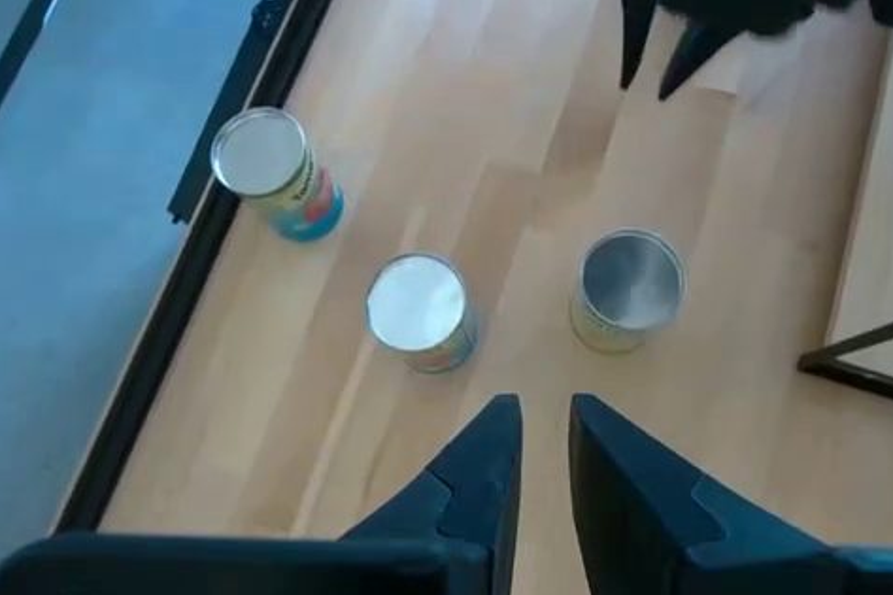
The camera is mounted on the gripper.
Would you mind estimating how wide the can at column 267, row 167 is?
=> Best guess: 6.1cm.
